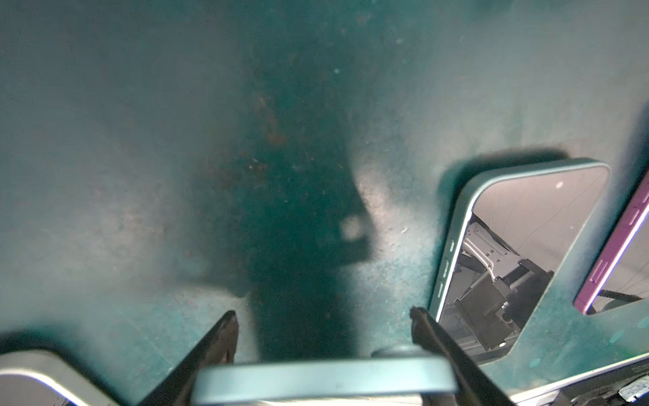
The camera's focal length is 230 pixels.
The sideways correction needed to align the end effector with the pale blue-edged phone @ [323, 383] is 1 millimetre to the right.
